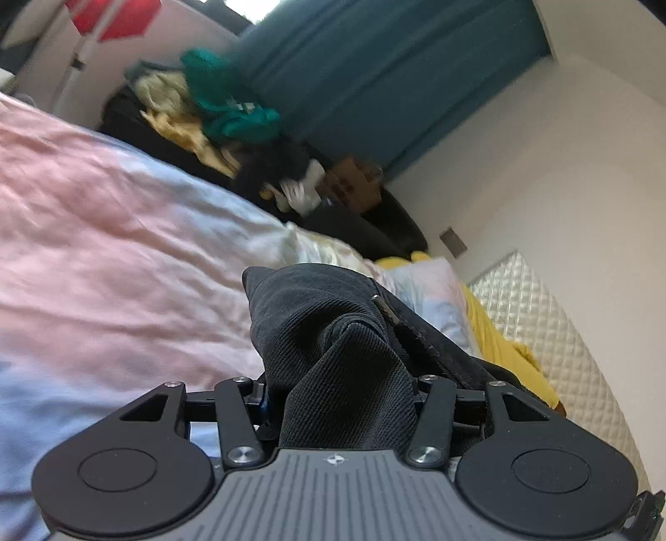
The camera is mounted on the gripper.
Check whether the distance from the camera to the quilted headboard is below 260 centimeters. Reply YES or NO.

YES

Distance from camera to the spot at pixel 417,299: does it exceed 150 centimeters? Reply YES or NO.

NO

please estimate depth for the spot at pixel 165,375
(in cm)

24.7

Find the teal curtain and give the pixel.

375,75

